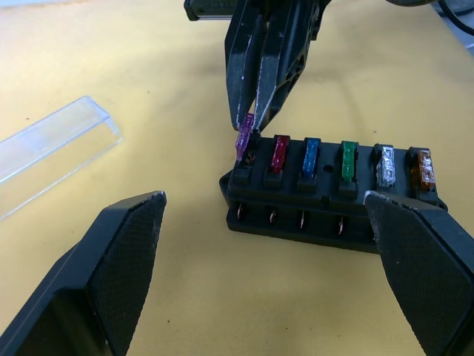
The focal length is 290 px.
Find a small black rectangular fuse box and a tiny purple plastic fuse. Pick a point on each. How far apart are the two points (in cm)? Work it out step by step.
Small black rectangular fuse box: at (277, 198), depth ≈ 13.8 cm
Tiny purple plastic fuse: at (246, 129), depth ≈ 14.3 cm
Difference across the image ≈ 3.6 cm
Depth difference = 14.3 − 13.8 = 0.5 cm
Total distance = √(difference across the image² + depth difference²) = √(3.6² + 0.5²) = 3.6 cm
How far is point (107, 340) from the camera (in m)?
0.064
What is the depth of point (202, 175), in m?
0.181
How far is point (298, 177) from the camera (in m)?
0.137
